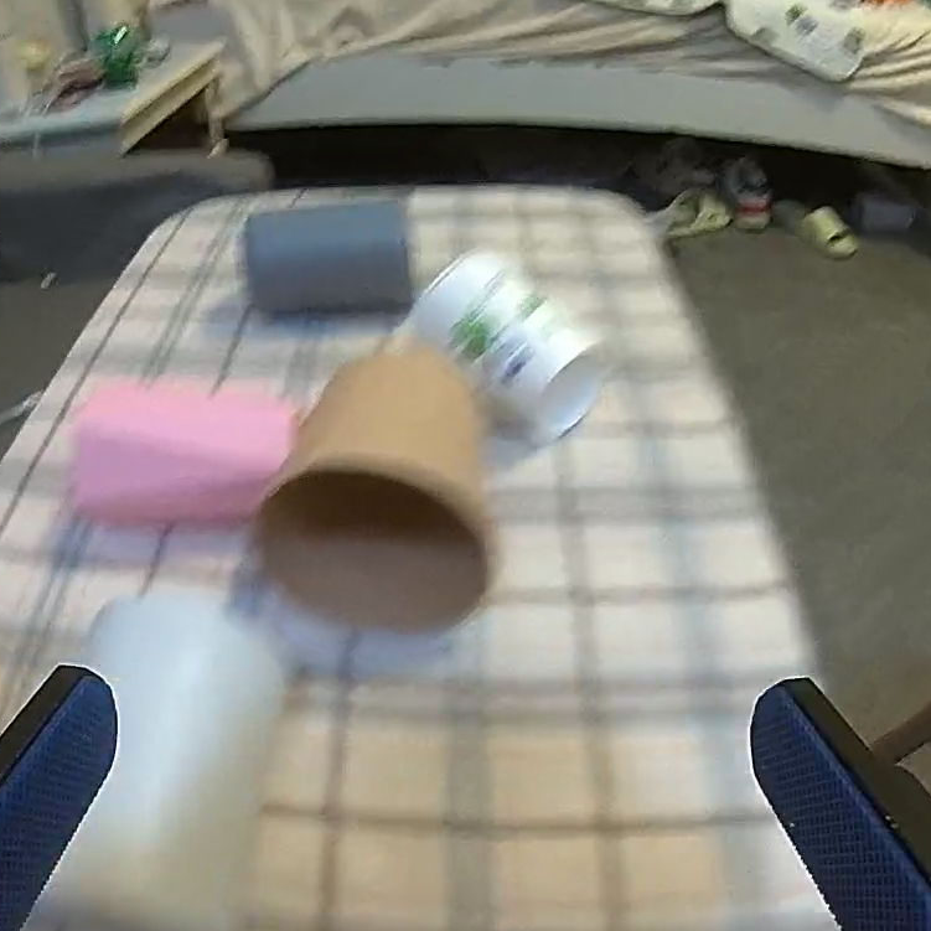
Give a pixel on the brown paper cup, and its distance along the optical axis in centimetres.

[377, 491], 34.5 centimeters

Locate a grey cup with one point.

[326, 255]

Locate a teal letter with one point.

I can't tell, because I don't see any teal letter.

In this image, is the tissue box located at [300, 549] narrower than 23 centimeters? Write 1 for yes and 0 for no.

I don't see any tissue box in this image.

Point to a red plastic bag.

I don't see any red plastic bag in this image.

